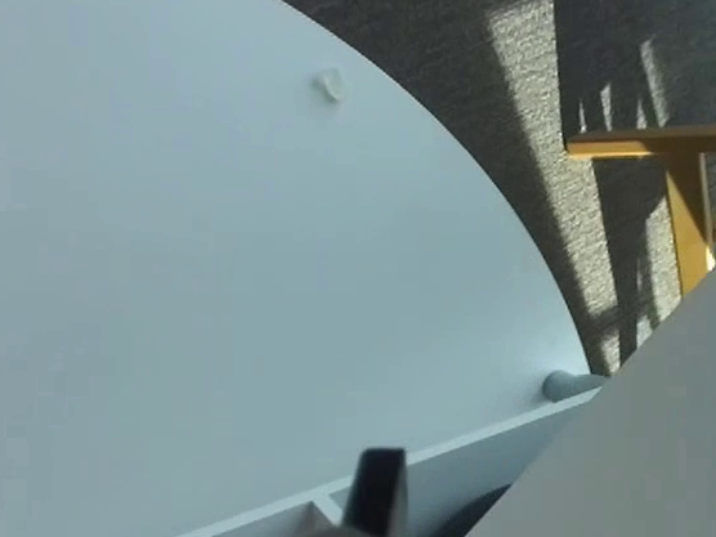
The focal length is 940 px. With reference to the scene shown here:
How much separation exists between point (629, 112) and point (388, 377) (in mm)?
1144

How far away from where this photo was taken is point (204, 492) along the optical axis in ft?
1.709

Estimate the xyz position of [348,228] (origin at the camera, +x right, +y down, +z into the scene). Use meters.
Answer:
(-0.004, -0.021, 0.516)

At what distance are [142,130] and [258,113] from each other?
5.6 cm

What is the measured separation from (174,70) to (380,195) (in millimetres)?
126

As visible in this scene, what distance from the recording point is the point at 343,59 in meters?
0.488

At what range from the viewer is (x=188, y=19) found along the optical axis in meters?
0.450

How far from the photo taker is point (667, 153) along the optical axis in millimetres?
1435

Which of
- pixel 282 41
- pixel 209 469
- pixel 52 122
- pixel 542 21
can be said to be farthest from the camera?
pixel 542 21

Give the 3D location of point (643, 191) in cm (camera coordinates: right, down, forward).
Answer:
(50.4, -13.8, 163.8)

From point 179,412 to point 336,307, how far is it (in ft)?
0.329

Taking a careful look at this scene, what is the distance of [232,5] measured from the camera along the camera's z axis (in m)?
0.456

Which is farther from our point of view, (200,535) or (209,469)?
(209,469)

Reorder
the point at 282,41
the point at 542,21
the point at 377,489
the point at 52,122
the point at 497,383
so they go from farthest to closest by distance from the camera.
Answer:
the point at 542,21
the point at 497,383
the point at 282,41
the point at 52,122
the point at 377,489

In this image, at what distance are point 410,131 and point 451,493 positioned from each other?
0.198m

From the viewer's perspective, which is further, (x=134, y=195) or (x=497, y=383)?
(x=497, y=383)

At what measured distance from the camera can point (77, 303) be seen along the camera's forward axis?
0.461 metres

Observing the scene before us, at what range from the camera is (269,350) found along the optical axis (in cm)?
51.6

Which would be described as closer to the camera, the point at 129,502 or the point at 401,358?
the point at 129,502

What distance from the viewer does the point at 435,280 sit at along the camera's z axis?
55.4 centimetres

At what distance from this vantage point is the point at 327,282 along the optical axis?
521 mm

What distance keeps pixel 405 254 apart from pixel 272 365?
0.097 metres

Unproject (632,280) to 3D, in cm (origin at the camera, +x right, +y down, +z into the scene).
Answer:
(50.8, 2.0, 170.5)
